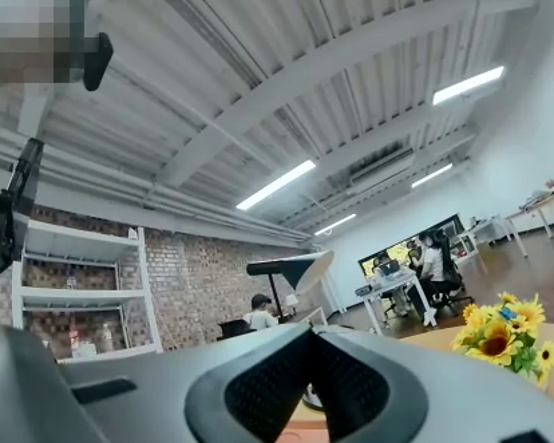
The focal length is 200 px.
The range from the camera to pixel column 126, row 225 is 8 feet.
Looking through the camera, pixel column 473, row 196 is about 10 feet away.
From the viewpoint of this photo, pixel column 434, row 169 is 12 feet away.
In this image, the depth of pixel column 218, row 111 is roughly 7 feet.
Ranking pixel column 281, row 62 and pixel column 145, row 196 by depth, the farther comes out as pixel column 145, row 196.
From the lens, pixel column 280, row 177 is about 10 feet away.
